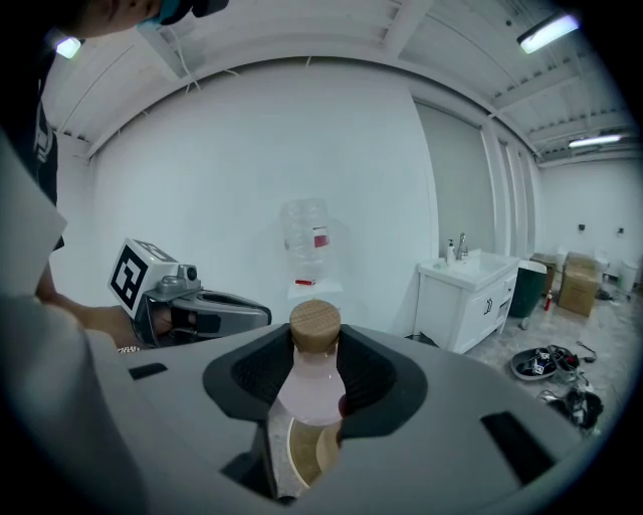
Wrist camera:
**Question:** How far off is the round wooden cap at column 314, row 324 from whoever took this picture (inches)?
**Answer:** 3.7 in

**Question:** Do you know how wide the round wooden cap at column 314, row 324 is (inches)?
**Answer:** 1.3 in

